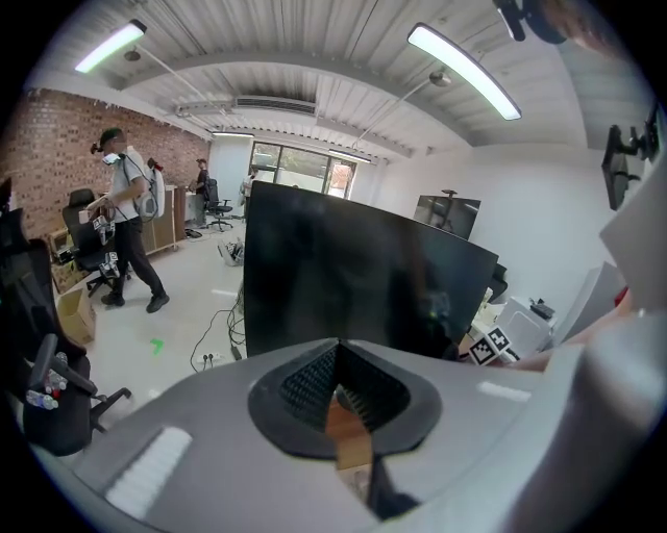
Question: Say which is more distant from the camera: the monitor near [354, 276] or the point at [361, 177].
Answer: The point at [361, 177].

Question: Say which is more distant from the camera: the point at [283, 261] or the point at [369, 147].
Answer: The point at [369, 147].

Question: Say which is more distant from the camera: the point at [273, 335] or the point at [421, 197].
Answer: The point at [421, 197].

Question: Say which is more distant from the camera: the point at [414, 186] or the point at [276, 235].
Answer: The point at [414, 186].

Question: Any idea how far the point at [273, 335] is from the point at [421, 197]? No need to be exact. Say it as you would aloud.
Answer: Ten feet.

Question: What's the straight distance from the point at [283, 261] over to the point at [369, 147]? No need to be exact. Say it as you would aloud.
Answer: Sixteen feet.

